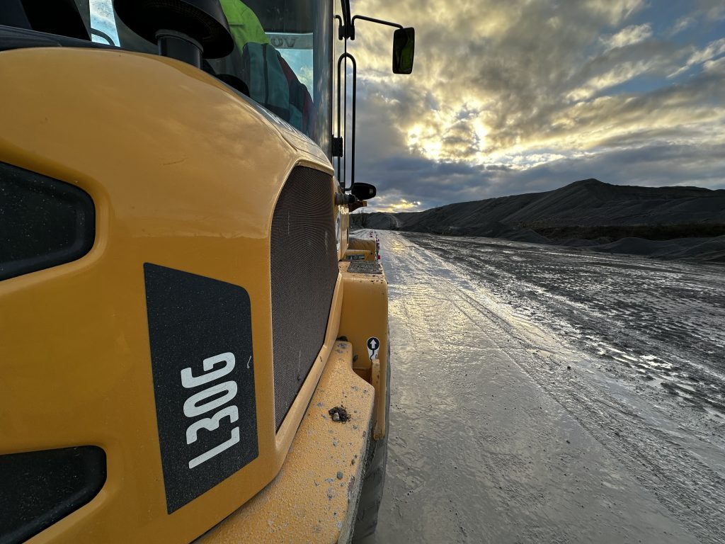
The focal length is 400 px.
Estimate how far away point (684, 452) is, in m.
2.03
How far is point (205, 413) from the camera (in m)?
0.77
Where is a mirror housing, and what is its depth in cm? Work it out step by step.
Location: (403, 50)
Opposite edges: (401, 73), (405, 28)
Size in the image = √((405 - 401)² + (73 - 28)²) = 45 px
Actual size ≈ 25.0 cm
Distance from the camera = focal length · actual size / size in the image = 400 · 25.0 / 45 = 222.2 cm
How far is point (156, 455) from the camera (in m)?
0.71
